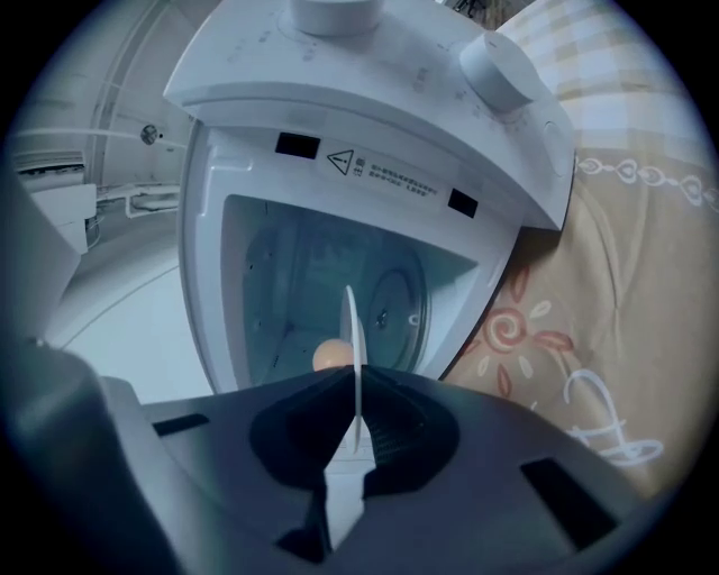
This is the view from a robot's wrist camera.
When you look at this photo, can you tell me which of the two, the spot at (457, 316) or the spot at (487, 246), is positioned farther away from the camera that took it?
the spot at (457, 316)
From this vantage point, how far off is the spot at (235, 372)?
0.132 meters
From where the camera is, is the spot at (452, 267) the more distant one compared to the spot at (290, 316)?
no
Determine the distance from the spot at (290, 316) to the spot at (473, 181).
0.400 meters
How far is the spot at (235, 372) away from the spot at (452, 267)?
0.219 meters
